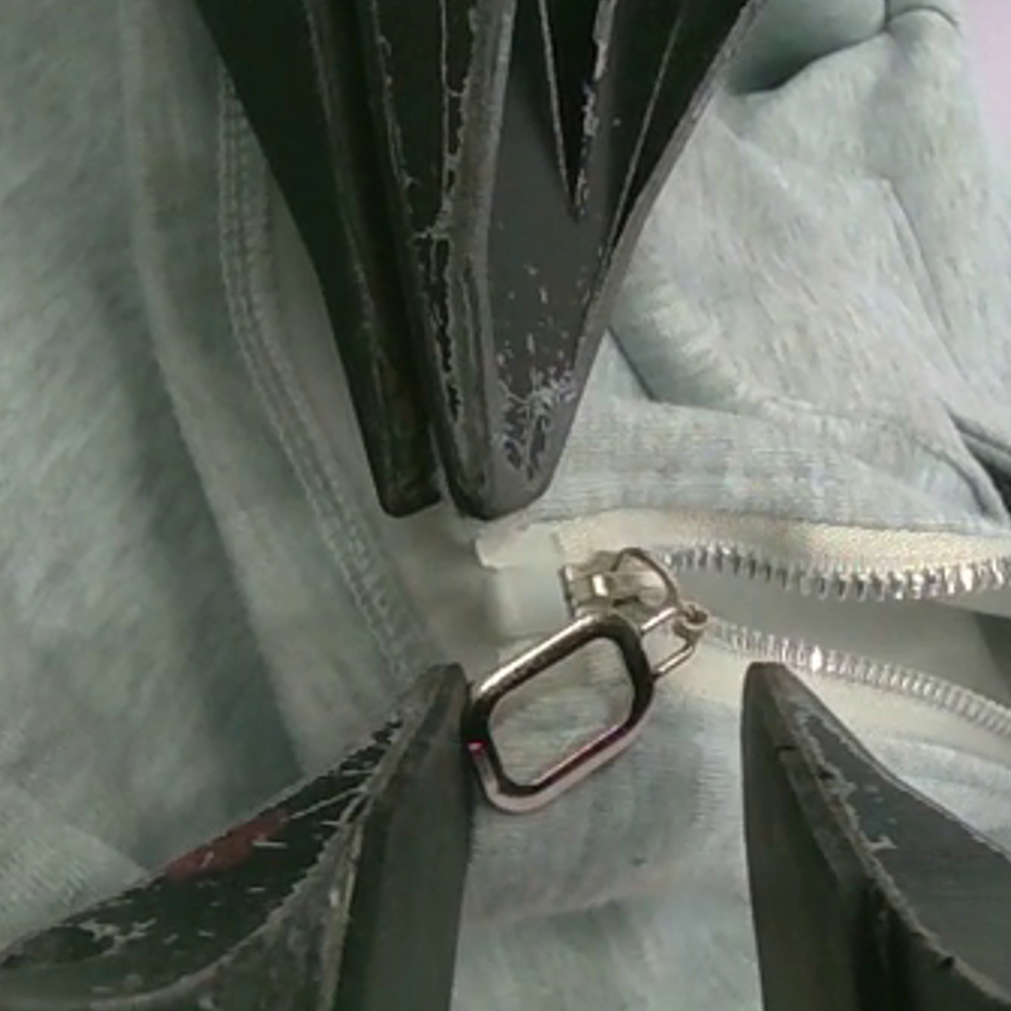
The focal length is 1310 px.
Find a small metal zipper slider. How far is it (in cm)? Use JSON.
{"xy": [630, 609], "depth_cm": 15.5}
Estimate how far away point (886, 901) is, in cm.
8.2
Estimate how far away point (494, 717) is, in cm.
14.8
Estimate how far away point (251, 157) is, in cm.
17.7
